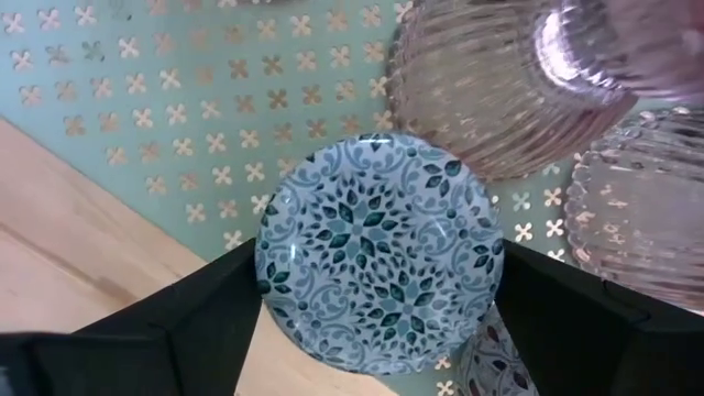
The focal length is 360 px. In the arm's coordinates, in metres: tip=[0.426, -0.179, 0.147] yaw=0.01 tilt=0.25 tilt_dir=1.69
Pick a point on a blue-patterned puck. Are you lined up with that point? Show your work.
Blue-patterned puck: at (378, 248)
Where the gripper would land: (385, 259)
Gap right in the image ≈ -0.003 m
Gap up in the image ≈ 0.008 m
Image right, in the arm's axes = (cos(yaw), sin(yaw)) = (cos(0.01), sin(0.01)) = (1.000, 0.010)
Image up, in the arm's axes = (-sin(yaw), cos(yaw)) = (-0.010, 1.000)
Move = gap right · image right + gap up · image up = -0.003 · (1.000, 0.010) + 0.008 · (-0.010, 1.000) = (-0.003, 0.008) m
New position = tip + move = (0.426, -0.179) + (-0.003, 0.008) = (0.423, -0.171) m
Length of the move = √((-0.003)² + 0.008²) = 0.009 m
Lined up (within 0.02 m)? 0.009 < 0.02, so yes
